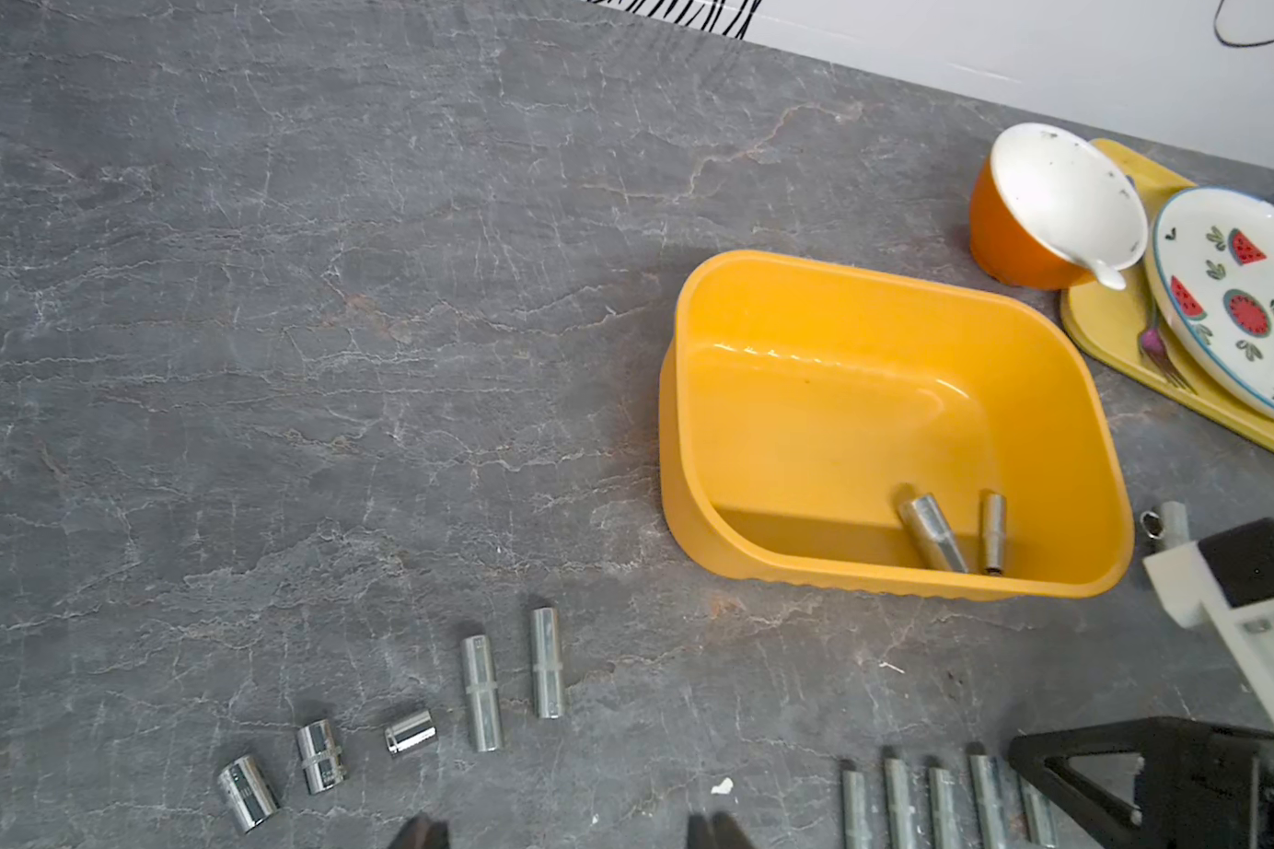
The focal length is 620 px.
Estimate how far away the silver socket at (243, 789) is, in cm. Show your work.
Actual span ≈ 2.6 cm
Edges: (229, 763), (261, 822)
Span in pixels = √((261 − 229)² + (822 − 763)²) = 67 px
Depth = focal length × actual span / span in pixels = 620 × 2.6 / 67 = 24.1 cm
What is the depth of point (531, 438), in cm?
34.3
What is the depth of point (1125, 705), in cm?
35.7
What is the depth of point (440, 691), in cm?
29.0
